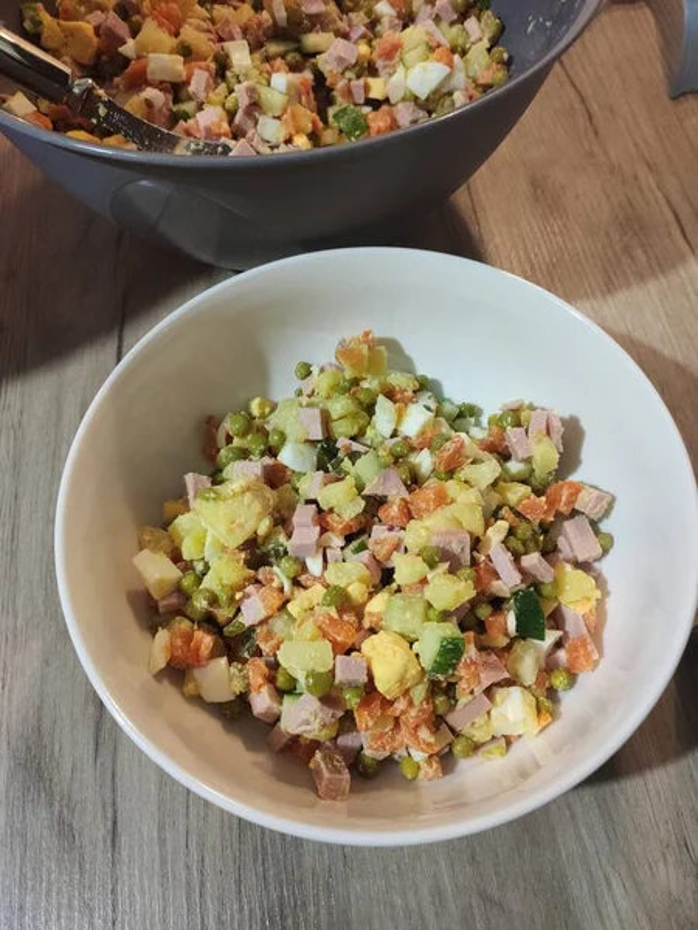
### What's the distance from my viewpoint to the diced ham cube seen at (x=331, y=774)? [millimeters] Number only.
338

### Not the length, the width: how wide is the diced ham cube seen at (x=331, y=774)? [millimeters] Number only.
9

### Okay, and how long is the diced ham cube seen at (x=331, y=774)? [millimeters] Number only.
15

